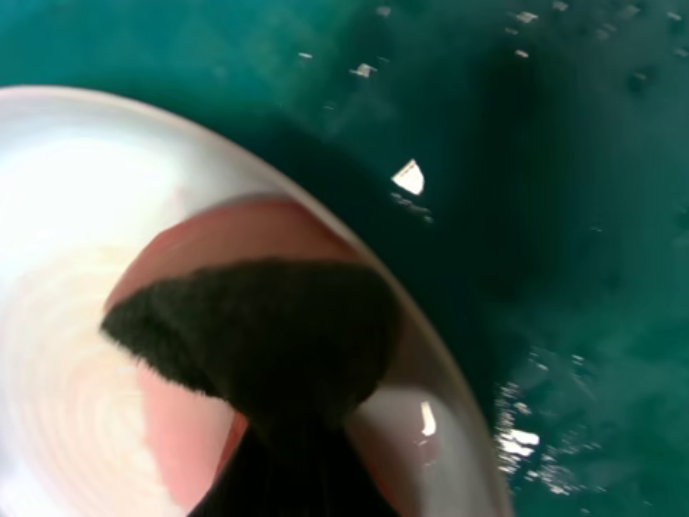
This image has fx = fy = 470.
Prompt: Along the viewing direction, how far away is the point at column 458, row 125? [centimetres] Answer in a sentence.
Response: In camera coordinates, the point at column 458, row 125 has a depth of 8.7cm.

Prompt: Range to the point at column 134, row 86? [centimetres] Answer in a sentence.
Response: The z-distance from the camera to the point at column 134, row 86 is 9.9cm.

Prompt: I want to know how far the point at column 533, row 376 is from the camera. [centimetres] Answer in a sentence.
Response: The point at column 533, row 376 lies at roughly 9.8cm from the camera.

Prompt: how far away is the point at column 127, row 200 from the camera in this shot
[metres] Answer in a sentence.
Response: The camera is separated from the point at column 127, row 200 by 0.102m.

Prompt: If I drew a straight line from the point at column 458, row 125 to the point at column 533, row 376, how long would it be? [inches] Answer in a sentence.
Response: Between the point at column 458, row 125 and the point at column 533, row 376, the distance is 2.1in.

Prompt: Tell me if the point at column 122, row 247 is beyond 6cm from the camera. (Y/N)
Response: Y.

